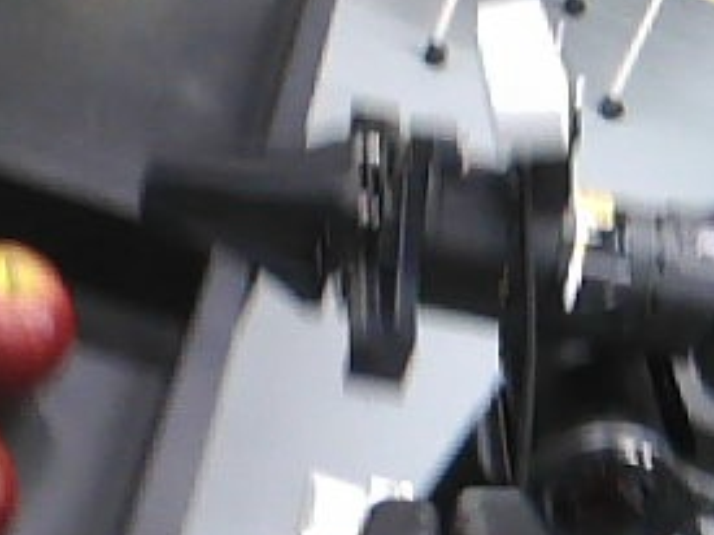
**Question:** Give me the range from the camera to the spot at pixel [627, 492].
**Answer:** 48 cm

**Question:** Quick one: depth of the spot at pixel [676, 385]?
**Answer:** 53 cm

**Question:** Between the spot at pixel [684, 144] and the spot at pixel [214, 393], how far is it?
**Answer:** 262 cm

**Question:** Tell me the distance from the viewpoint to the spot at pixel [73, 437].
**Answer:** 69 cm

